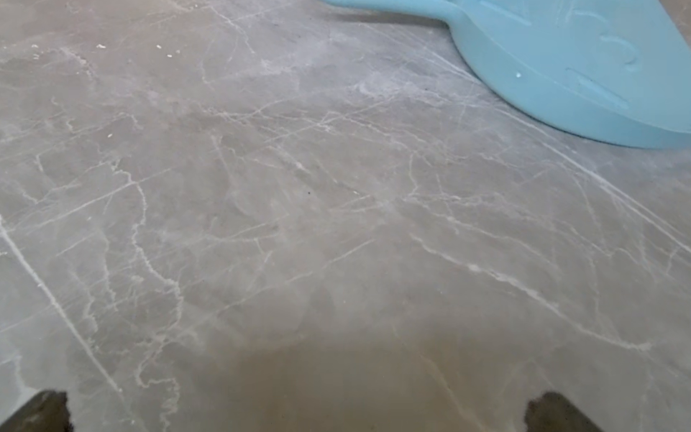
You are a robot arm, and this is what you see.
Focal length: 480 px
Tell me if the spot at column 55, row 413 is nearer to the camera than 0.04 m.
No
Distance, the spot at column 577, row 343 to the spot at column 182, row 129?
Roughly 0.172 m
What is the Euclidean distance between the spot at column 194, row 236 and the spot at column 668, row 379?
Roughly 0.171 m
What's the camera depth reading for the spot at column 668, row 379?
Roughly 0.188 m
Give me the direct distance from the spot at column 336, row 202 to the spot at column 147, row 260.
Roughly 0.077 m
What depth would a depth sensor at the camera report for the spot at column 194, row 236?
Roughly 0.184 m
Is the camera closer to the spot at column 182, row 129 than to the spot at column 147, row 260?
No
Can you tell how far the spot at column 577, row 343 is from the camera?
Roughly 0.188 m
